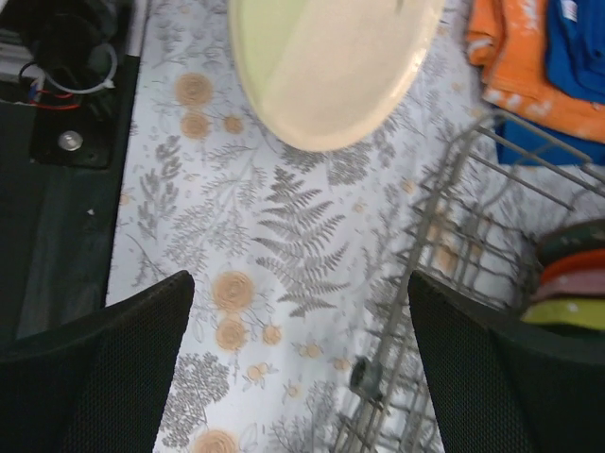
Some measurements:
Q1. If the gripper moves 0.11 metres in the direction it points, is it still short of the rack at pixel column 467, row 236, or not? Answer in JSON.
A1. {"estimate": true}

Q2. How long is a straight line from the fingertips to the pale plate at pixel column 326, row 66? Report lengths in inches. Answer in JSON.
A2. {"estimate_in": 6.8}

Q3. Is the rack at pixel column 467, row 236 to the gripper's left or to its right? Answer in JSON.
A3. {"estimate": "right"}

